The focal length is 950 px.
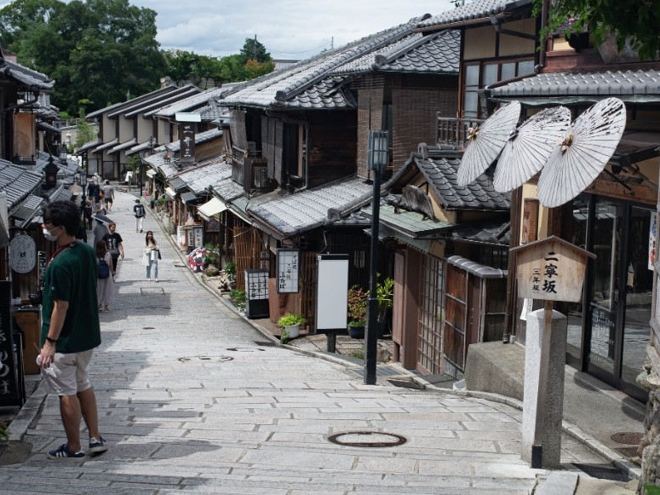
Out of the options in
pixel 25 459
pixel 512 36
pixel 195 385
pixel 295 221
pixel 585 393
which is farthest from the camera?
pixel 295 221

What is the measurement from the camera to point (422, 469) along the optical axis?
809 cm

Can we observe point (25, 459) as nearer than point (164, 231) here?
Yes

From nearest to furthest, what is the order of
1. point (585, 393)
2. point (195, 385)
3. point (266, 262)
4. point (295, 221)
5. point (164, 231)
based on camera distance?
point (585, 393), point (195, 385), point (295, 221), point (266, 262), point (164, 231)

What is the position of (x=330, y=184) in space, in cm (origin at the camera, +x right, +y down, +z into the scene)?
(3, -186, 2792)

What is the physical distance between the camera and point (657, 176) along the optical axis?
10.7 m

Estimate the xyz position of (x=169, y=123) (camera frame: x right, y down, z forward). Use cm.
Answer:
(-1168, -911, 7016)

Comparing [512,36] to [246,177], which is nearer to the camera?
[512,36]

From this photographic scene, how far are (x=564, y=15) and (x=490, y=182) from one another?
29.2 feet

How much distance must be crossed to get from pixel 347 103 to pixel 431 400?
52.7 ft

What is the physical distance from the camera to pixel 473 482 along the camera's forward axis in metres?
7.36

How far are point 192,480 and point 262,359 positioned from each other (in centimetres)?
1226

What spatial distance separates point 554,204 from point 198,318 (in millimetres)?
20141

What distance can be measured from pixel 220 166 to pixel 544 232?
3191 cm

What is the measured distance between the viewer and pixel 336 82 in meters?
28.0

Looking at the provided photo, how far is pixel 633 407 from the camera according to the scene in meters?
11.2

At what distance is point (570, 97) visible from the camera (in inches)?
487

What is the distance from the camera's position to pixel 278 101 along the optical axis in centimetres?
2655

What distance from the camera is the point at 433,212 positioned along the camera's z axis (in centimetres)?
1736

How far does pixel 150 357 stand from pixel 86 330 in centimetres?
1132

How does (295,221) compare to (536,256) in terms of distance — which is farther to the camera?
(295,221)

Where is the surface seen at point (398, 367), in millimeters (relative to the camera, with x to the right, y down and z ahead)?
(1420, 2497, 19668)

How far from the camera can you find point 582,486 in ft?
24.1
